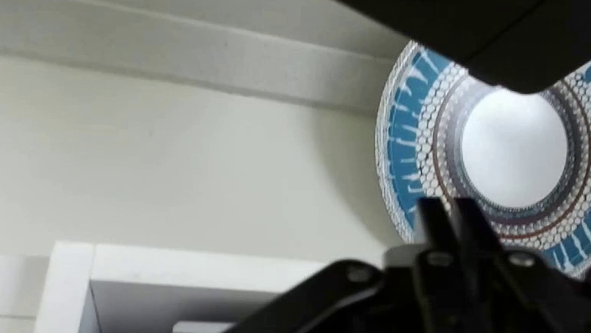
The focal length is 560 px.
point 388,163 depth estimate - 74.4 centimetres
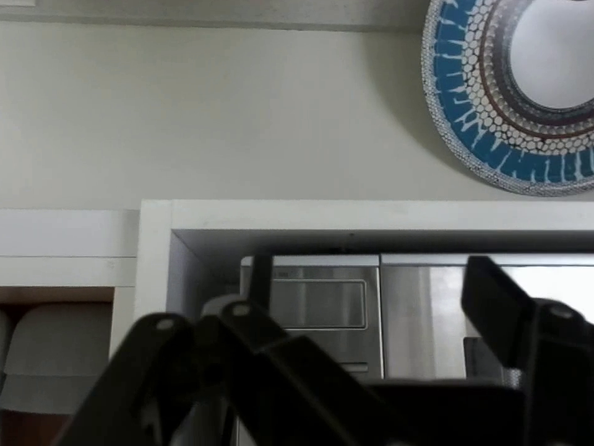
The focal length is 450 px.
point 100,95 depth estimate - 70.0 centimetres
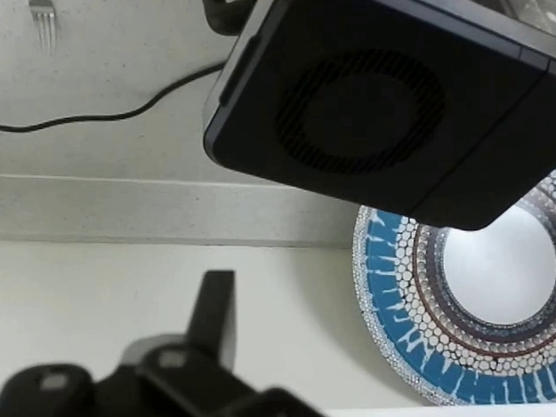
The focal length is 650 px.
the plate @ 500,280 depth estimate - 89.8 centimetres
